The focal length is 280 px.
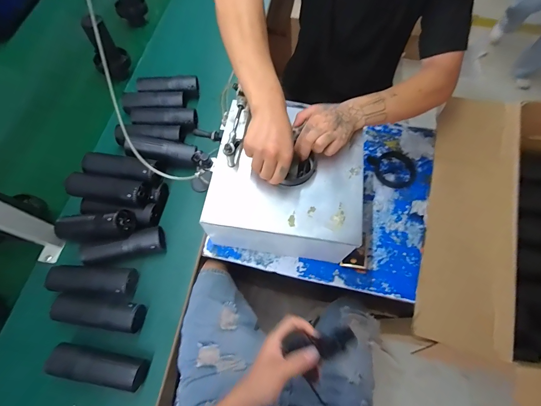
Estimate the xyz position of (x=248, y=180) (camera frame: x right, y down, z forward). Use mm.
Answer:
(-44, -46, 564)

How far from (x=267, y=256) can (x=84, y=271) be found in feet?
1.265

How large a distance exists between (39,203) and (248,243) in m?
0.479

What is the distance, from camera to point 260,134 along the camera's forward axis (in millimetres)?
479

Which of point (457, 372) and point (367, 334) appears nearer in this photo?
point (367, 334)

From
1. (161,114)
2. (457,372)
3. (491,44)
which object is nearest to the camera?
(161,114)

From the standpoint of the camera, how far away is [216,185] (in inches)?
21.66

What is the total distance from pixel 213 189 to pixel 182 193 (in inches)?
7.12

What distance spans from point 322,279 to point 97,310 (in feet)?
1.537

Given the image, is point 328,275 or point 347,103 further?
point 328,275

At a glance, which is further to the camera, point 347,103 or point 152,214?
point 152,214

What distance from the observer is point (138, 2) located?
3.041ft

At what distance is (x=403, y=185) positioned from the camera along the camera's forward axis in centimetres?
74.1

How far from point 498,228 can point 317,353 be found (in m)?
0.549

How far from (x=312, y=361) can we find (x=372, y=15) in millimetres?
757

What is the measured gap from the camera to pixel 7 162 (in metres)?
0.852

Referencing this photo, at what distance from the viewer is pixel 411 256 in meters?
0.664

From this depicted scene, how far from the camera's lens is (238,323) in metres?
0.591

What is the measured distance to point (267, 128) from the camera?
478mm

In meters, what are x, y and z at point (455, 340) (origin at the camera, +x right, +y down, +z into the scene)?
(0.436, 0.323, 0.663)

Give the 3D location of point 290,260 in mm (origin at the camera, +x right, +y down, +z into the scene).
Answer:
(46, 133, 656)

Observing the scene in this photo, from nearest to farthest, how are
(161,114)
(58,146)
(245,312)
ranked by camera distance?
(245,312), (161,114), (58,146)

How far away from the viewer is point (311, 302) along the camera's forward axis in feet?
3.982
